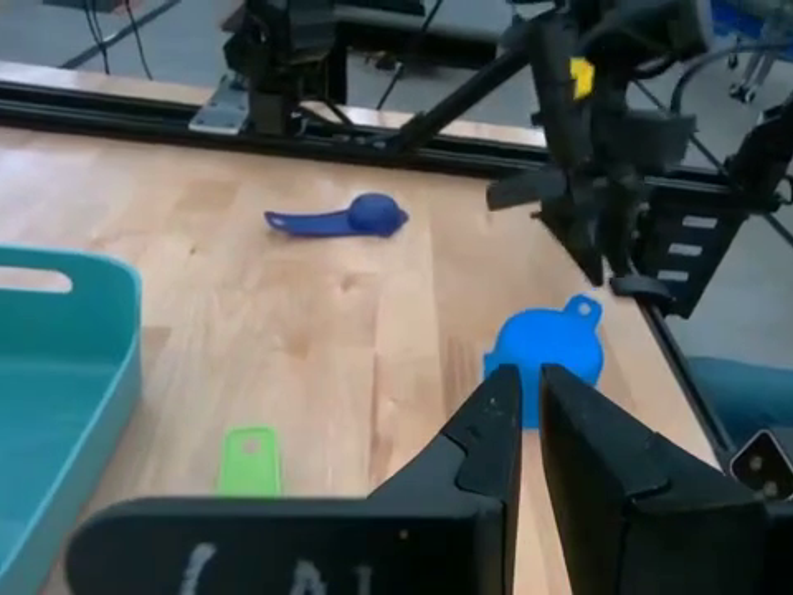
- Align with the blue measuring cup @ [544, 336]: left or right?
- Right.
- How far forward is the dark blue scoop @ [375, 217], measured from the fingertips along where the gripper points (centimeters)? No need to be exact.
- 39 centimeters.
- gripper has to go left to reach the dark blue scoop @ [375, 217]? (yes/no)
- Yes.
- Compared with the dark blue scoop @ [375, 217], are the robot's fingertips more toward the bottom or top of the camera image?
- Bottom.
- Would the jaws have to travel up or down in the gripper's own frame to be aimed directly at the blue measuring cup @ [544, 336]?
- Down.
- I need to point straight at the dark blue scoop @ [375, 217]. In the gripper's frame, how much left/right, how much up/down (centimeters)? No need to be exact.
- Left: 10 centimeters, then down: 4 centimeters.
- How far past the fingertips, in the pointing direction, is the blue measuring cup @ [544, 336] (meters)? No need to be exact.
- 0.23 meters.
